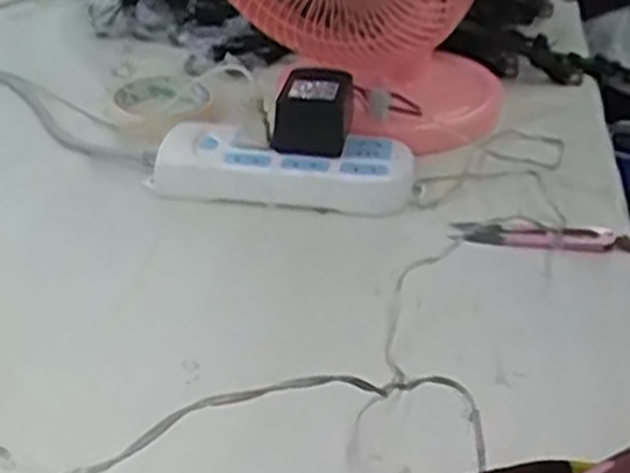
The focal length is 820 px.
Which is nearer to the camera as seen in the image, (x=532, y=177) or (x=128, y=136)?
(x=532, y=177)

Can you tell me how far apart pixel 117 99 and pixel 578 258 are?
409 millimetres

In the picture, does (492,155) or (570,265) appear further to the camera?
(492,155)

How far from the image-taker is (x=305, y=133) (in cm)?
59.0

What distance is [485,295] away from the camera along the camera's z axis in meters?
0.506

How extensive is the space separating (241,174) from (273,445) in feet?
0.809

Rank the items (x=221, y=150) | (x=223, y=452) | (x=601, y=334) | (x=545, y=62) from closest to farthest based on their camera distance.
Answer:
(x=223, y=452) → (x=601, y=334) → (x=221, y=150) → (x=545, y=62)

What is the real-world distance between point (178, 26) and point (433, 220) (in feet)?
1.402

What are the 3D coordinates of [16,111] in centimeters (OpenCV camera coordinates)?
(-25.7, -10.8, 70.0)

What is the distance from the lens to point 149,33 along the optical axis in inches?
33.13

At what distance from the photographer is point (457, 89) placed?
2.483ft

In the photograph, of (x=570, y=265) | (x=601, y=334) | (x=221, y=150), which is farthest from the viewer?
(x=221, y=150)

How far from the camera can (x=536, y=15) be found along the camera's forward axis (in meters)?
0.869

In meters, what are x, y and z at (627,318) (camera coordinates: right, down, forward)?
(0.183, 0.048, 0.494)

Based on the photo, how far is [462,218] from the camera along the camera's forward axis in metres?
0.580

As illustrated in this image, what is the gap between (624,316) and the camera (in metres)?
0.496

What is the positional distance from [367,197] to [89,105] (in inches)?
11.21

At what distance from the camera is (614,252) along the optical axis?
1.767 feet

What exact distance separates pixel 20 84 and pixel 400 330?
18.64 inches

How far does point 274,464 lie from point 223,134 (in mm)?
300

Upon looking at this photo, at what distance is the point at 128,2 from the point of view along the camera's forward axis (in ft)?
2.853

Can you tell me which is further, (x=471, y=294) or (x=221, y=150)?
(x=221, y=150)

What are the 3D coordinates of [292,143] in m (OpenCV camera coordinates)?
(-0.016, -0.067, 0.601)
